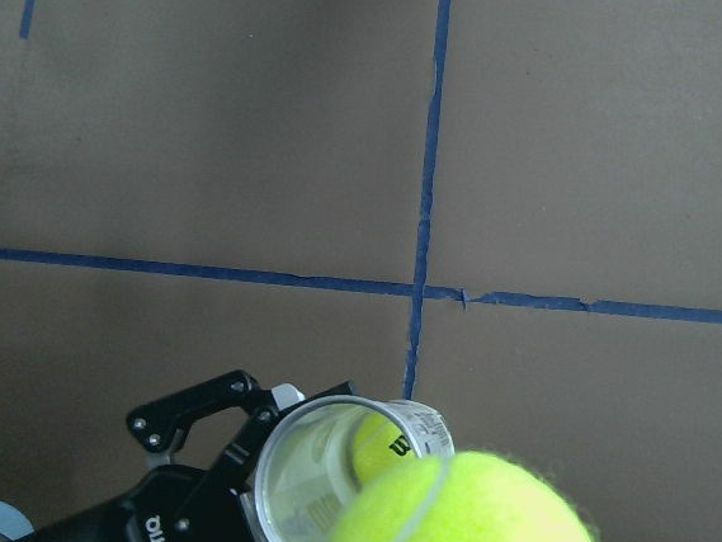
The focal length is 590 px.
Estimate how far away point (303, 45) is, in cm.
51.2
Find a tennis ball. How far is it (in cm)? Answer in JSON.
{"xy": [462, 531], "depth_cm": 17.2}
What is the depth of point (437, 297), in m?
0.470
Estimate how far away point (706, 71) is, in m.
0.463
